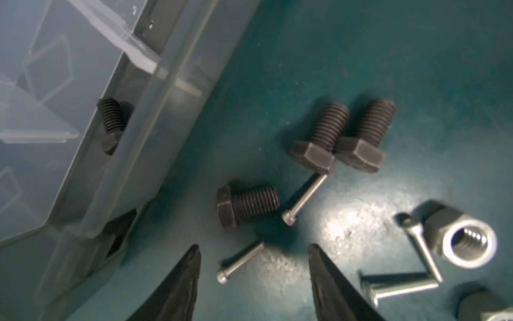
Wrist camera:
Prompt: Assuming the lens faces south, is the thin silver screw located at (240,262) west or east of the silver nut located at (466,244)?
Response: East

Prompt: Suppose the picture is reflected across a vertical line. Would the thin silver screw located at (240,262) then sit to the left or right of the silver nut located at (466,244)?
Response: Right

